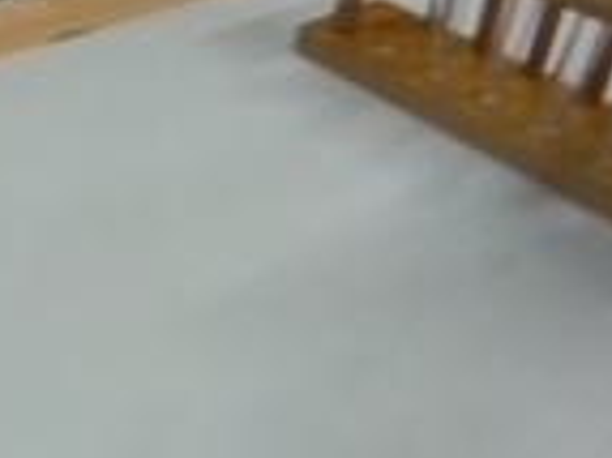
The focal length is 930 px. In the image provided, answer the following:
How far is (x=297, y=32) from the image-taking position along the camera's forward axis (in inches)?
19.04

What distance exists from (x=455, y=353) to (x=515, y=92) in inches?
6.75

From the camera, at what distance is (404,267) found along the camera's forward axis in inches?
14.16

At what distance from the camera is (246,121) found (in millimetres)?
426

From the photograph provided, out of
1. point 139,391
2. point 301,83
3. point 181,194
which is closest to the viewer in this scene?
point 139,391

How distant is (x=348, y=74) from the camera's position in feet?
1.540

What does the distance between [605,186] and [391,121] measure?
0.322 feet

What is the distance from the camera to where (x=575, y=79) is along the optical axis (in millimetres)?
493

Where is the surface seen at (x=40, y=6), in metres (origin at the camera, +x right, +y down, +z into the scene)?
(-0.159, -0.134, 0.535)

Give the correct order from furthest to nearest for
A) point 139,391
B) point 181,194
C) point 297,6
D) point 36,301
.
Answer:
point 297,6 → point 181,194 → point 36,301 → point 139,391

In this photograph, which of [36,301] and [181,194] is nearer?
[36,301]

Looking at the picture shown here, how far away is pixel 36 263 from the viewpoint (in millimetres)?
328

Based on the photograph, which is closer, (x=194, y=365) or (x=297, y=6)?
(x=194, y=365)

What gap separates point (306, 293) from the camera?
1.113 ft

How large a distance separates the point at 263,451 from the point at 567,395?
104 mm

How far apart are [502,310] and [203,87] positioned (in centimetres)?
18.0

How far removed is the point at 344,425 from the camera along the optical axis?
0.964 feet

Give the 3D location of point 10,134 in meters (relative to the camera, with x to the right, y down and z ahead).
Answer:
(-0.129, -0.041, 0.390)

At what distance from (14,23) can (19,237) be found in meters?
0.223

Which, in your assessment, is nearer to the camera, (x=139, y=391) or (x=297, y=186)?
(x=139, y=391)

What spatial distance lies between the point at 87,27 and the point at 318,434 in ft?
1.049

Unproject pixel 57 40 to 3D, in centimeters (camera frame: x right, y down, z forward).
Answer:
(-14.0, -10.6, 50.5)

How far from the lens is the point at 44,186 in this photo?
36.5 cm
